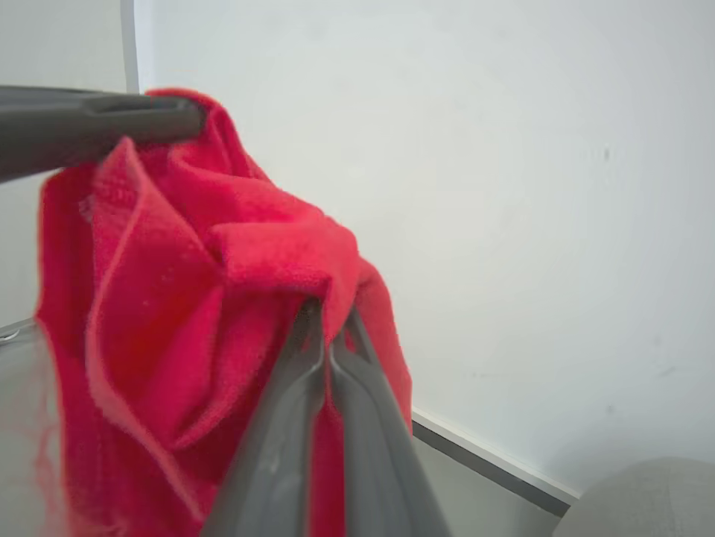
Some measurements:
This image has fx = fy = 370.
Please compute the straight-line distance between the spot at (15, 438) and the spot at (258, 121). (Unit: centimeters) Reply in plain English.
The actual distance between the spot at (15, 438) and the spot at (258, 121) is close to 73.7 cm.

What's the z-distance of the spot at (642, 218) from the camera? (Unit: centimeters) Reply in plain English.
The distance between the camera and the spot at (642, 218) comes out to 45.0 cm.

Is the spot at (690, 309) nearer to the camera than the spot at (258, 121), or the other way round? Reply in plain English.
Comparing the spot at (258, 121) with the spot at (690, 309), the nearer to the camera is the spot at (690, 309).

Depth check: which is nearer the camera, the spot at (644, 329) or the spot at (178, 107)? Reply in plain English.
Between the spot at (644, 329) and the spot at (178, 107), the one closer to the camera is the spot at (178, 107).

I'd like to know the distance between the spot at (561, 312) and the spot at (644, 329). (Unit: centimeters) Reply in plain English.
Going straight from the spot at (561, 312) to the spot at (644, 329) covers 10.0 cm.

